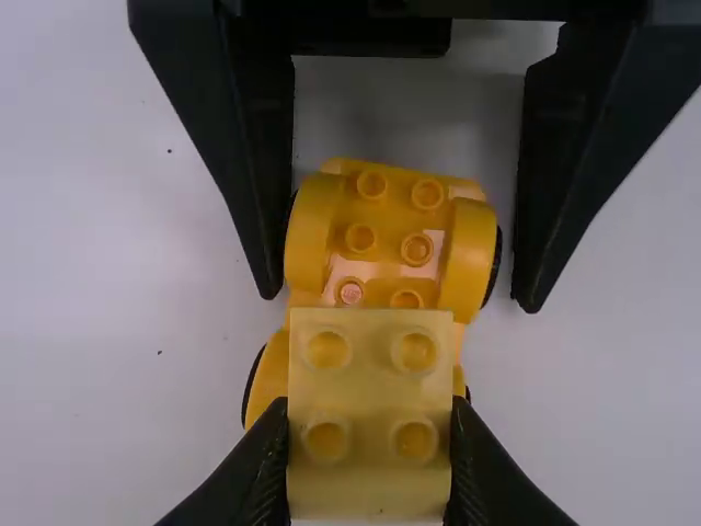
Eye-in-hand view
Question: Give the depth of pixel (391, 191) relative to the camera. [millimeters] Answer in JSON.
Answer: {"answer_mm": 118}

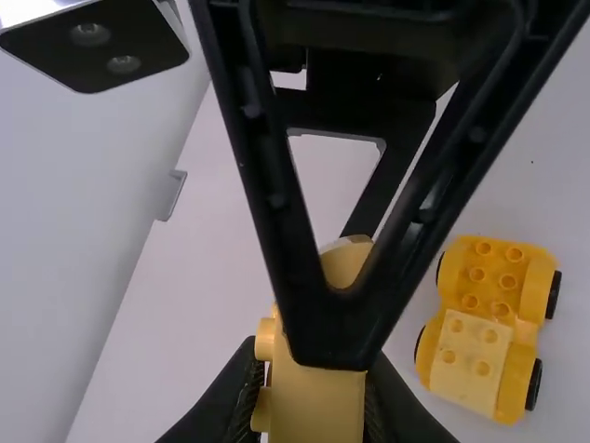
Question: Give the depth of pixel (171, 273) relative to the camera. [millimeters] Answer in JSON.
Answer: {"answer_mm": 399}

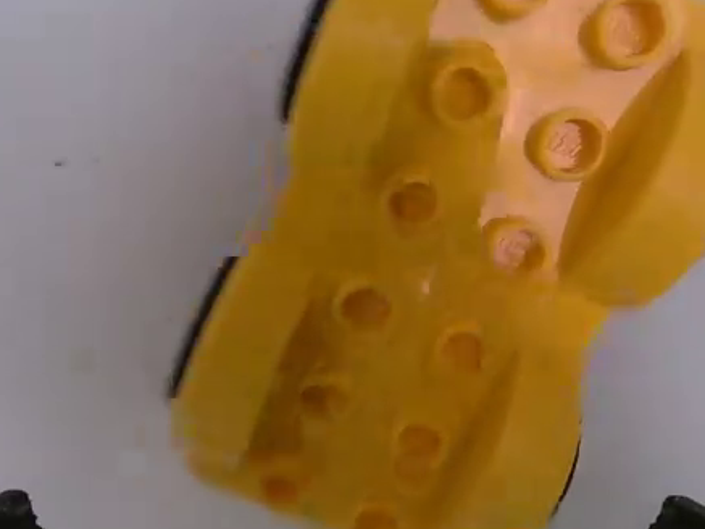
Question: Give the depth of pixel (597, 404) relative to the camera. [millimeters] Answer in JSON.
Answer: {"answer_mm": 111}

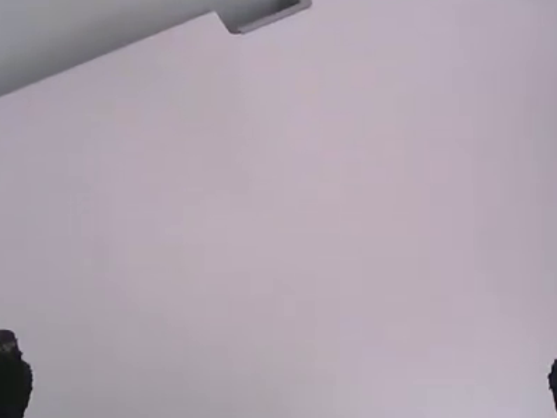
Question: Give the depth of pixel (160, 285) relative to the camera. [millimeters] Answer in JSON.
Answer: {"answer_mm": 304}

